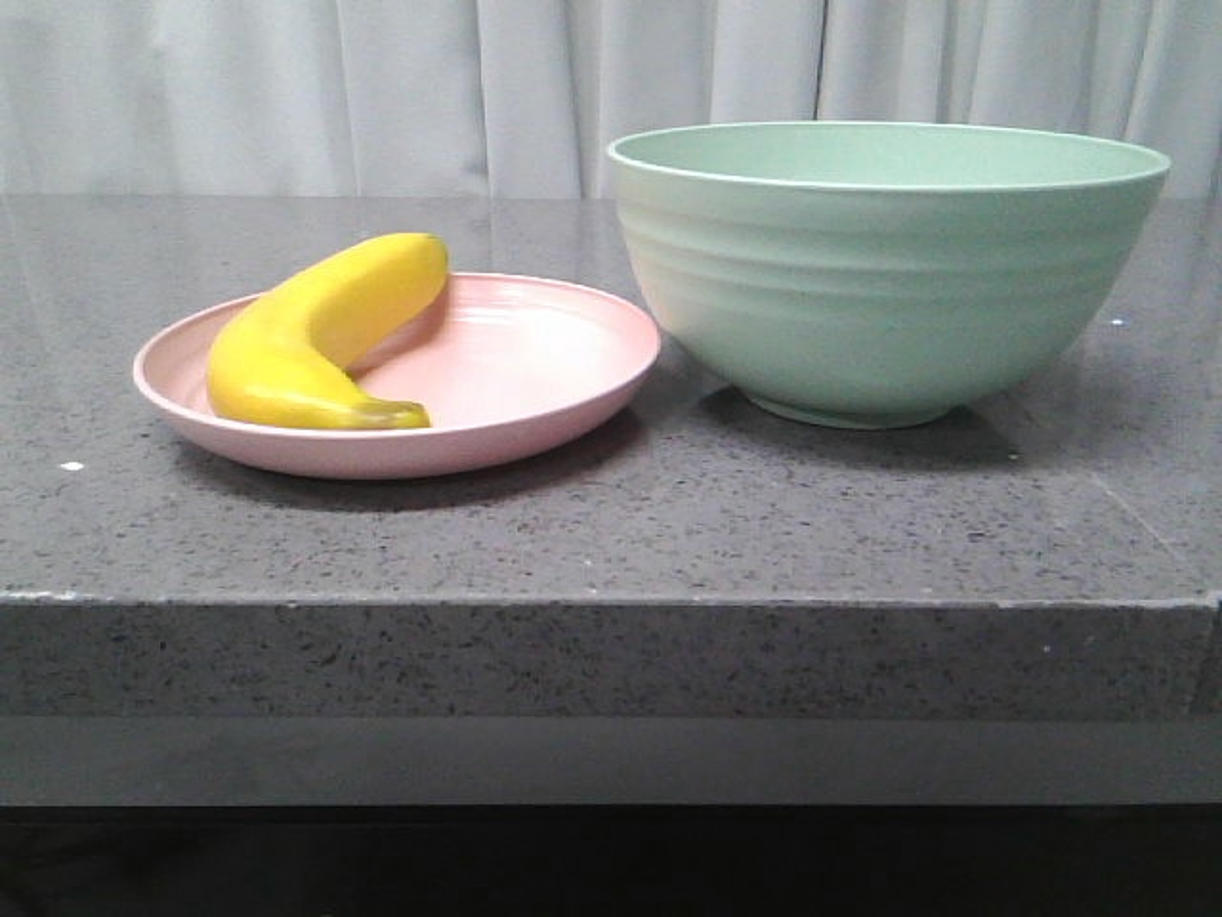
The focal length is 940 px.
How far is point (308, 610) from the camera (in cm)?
25.2
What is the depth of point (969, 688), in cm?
26.0
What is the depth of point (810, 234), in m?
0.278
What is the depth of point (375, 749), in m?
0.295
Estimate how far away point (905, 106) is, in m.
0.818
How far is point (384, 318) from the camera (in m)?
0.394
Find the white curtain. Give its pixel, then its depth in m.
(98, 96), 0.805 m
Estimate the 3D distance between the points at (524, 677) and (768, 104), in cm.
66.9
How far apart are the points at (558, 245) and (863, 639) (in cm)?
65.3
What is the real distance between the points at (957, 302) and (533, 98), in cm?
59.9
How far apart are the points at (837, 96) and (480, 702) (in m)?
0.694
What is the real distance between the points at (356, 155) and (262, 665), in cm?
66.8
